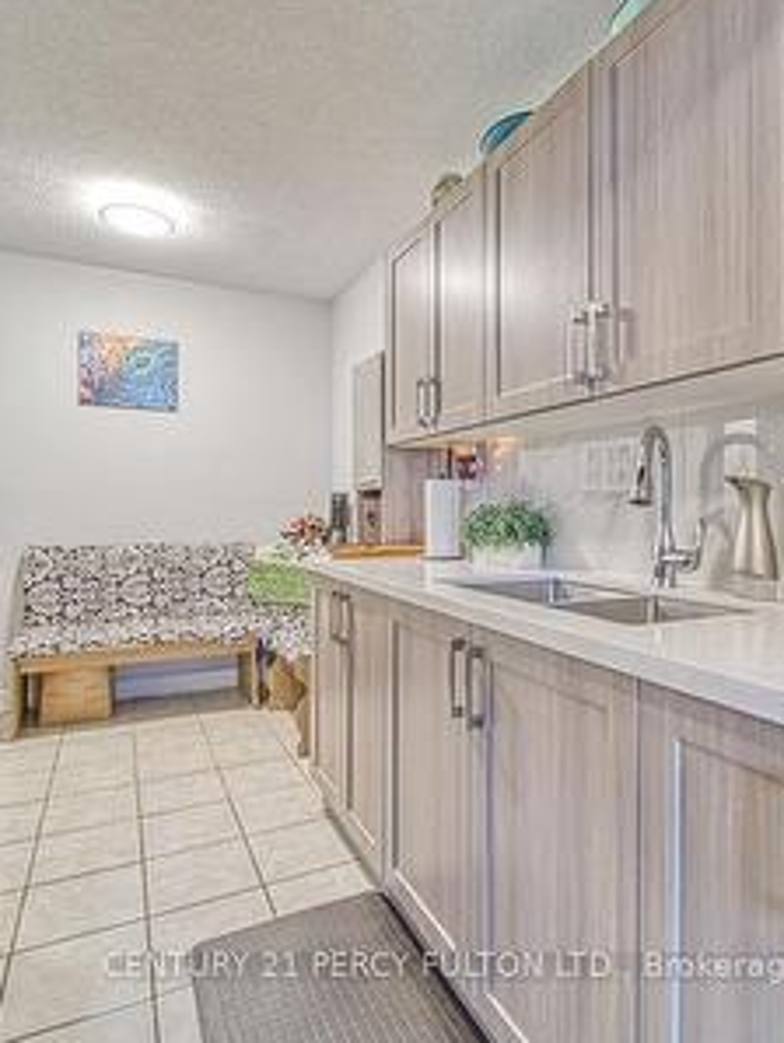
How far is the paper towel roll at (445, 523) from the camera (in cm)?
278.1
